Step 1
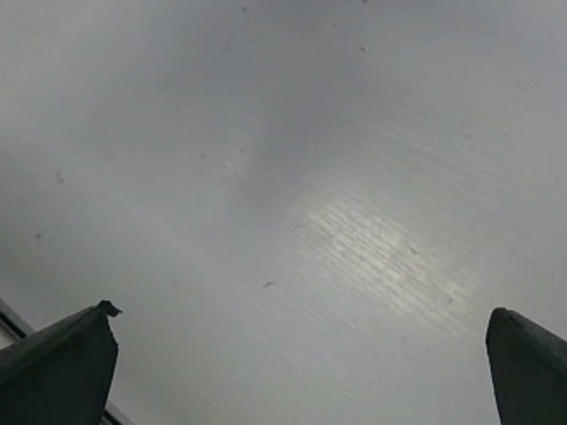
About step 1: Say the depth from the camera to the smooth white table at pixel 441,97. approx. 36.0 cm
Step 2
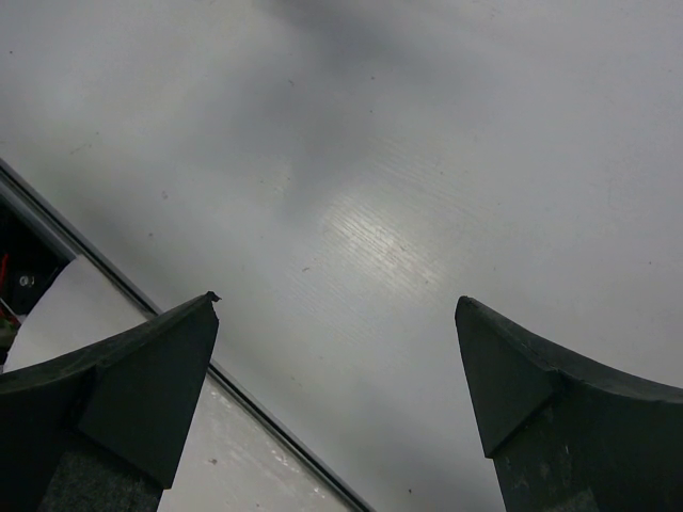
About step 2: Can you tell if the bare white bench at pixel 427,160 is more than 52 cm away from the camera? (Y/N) N
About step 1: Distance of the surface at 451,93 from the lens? approx. 35.8 cm
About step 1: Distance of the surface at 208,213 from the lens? approx. 38.7 cm
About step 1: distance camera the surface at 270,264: approx. 36.5 cm
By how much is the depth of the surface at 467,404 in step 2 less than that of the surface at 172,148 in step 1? 11.0 cm
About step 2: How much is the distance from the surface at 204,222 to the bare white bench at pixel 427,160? approx. 20.6 cm
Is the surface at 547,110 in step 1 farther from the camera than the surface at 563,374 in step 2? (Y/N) Y
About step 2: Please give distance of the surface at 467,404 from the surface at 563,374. approx. 23.8 cm
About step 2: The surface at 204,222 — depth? approx. 38.1 cm
